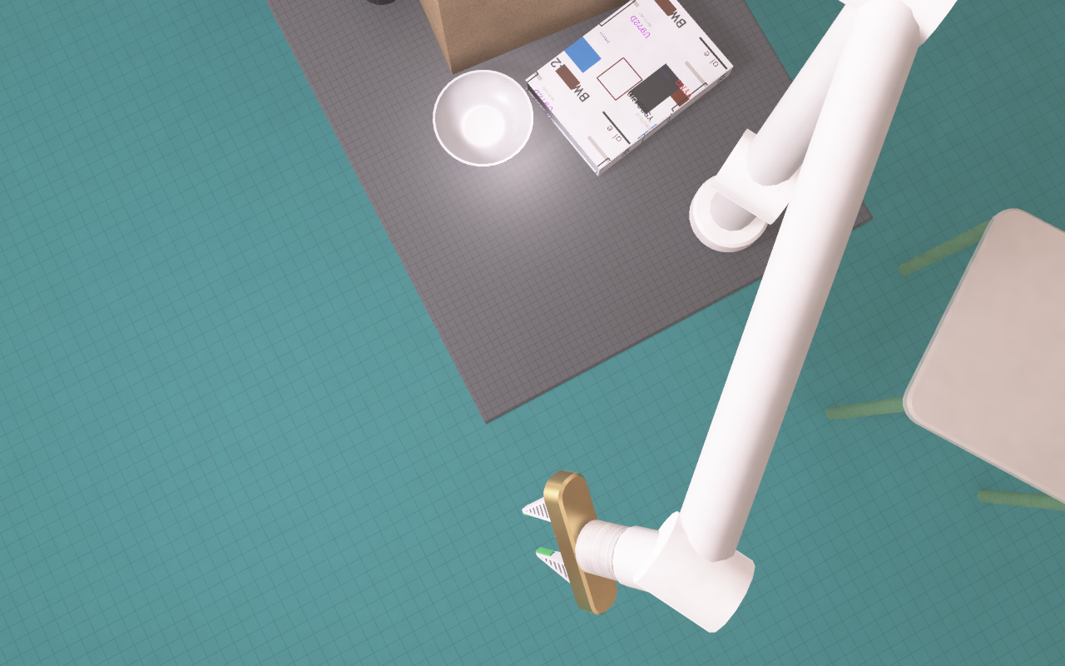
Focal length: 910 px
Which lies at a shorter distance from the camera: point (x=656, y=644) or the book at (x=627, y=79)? book at (x=627, y=79)
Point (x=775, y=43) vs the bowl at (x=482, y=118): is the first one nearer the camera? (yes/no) no
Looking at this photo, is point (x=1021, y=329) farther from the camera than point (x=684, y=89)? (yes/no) yes
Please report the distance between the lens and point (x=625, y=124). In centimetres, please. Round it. 116
